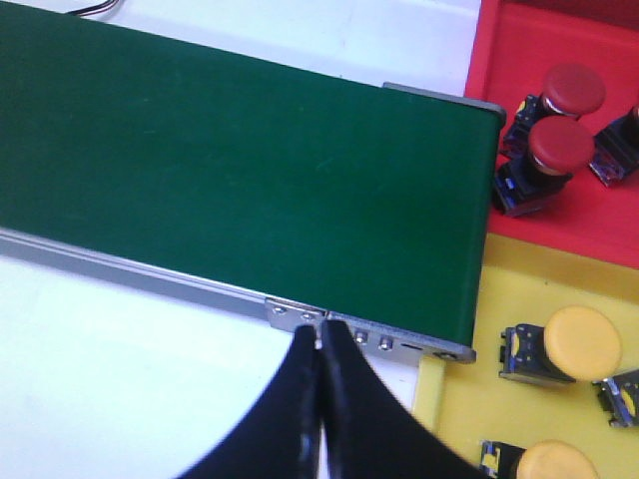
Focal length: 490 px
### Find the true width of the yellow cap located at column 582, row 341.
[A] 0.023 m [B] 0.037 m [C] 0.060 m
B

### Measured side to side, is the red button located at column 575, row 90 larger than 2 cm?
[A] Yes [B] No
A

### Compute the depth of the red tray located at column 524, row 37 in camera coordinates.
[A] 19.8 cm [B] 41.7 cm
B

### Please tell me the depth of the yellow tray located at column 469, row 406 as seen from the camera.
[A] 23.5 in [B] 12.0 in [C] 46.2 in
B

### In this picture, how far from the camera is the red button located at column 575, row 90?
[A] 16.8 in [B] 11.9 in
B

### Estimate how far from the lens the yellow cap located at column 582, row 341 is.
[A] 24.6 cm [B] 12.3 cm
A

